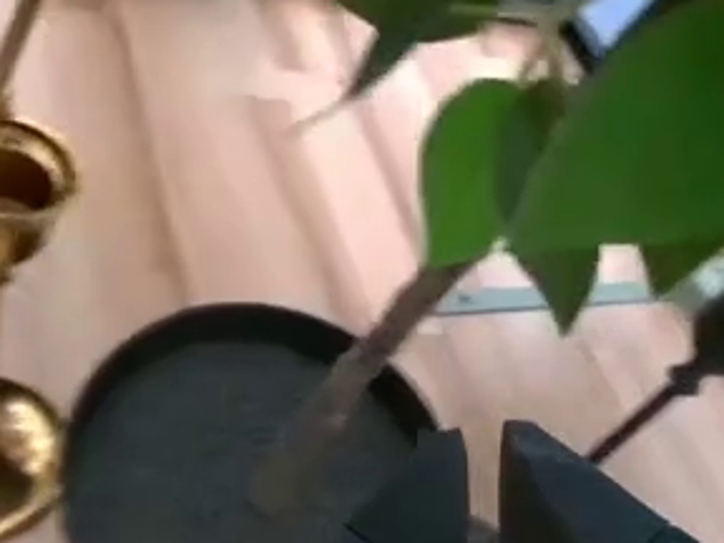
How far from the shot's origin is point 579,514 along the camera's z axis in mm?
75

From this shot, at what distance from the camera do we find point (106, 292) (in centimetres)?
37.7

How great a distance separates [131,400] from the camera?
252mm

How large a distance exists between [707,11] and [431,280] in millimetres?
107

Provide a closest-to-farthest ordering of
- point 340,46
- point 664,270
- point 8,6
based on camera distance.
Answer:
point 664,270 → point 8,6 → point 340,46

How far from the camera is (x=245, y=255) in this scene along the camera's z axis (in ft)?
1.387

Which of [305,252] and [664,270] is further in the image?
[305,252]

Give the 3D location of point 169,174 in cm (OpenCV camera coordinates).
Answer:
(-10.0, -5.0, 43.8)

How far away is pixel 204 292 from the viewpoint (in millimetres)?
398

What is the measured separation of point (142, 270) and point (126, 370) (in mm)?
144

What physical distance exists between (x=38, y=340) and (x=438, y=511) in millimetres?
309

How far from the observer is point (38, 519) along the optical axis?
0.302 metres

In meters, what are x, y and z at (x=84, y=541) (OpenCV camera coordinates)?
(-0.075, 0.073, 0.220)

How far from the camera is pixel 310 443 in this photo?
221 mm

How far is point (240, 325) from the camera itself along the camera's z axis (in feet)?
0.911

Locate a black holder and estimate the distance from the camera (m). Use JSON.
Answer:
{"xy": [717, 350], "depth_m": 0.216}

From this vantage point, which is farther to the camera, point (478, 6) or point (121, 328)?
point (121, 328)

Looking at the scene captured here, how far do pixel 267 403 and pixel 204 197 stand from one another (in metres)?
0.194
